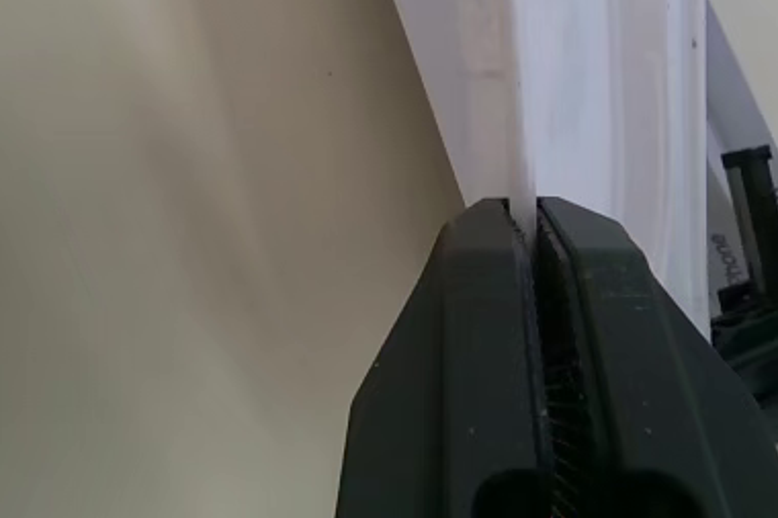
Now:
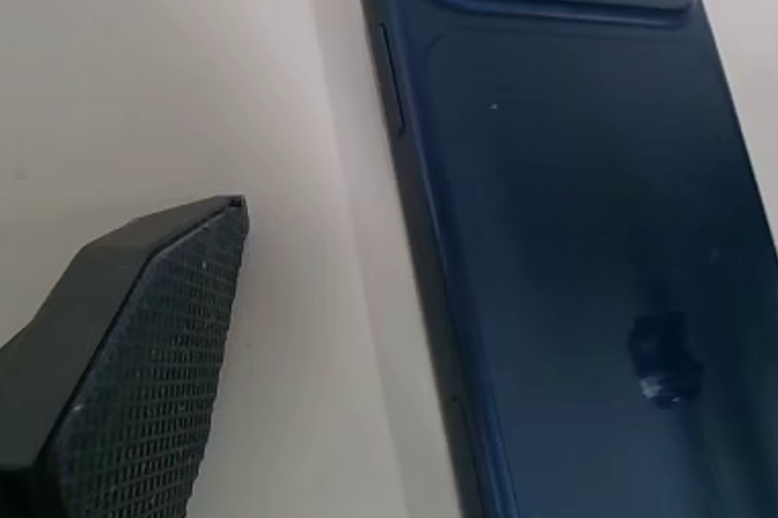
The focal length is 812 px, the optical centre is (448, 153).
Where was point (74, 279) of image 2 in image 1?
on the gripper
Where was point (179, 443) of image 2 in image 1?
on the gripper
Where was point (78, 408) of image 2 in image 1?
on the gripper
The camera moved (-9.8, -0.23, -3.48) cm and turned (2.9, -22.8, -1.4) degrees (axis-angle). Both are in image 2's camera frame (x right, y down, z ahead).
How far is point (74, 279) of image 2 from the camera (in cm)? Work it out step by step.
In image 1: it moves with the camera, so can't triangulate
Depth by eye ≈ 7.2 cm
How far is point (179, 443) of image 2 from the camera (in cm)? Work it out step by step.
In image 1: it moves with the camera, so can't triangulate
Depth by eye ≈ 7.8 cm
